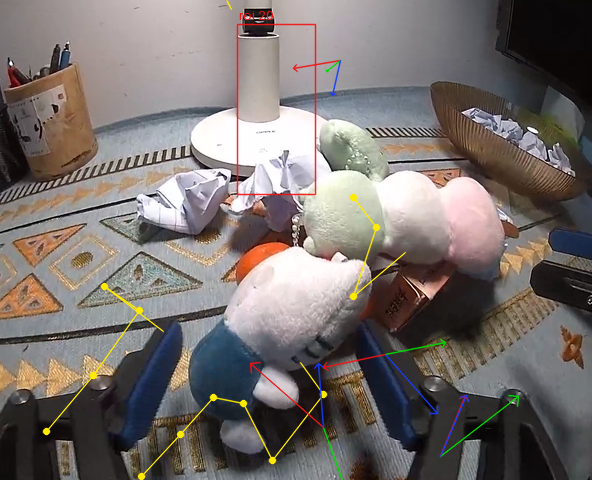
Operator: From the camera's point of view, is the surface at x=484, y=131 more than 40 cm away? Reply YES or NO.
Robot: NO
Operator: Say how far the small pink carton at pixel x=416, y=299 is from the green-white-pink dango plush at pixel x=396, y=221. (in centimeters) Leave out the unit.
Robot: 4.1
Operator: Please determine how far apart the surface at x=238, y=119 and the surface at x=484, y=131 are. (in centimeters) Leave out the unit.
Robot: 27.5
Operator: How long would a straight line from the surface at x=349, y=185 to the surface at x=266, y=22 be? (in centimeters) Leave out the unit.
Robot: 23.5
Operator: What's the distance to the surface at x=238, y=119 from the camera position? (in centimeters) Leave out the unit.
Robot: 33.2
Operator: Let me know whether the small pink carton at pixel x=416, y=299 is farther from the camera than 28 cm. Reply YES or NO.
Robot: NO
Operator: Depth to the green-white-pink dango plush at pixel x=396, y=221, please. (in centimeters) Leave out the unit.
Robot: 13.8
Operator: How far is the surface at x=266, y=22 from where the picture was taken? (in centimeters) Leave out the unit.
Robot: 25.5
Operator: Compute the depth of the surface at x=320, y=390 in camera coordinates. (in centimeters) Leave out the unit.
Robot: 14.1
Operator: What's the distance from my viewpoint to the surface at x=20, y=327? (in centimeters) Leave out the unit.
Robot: 13.6
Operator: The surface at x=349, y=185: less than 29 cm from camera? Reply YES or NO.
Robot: YES
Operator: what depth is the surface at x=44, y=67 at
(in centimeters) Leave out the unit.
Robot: 20.9
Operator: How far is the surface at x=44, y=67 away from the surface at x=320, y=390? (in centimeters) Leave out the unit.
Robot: 40.9
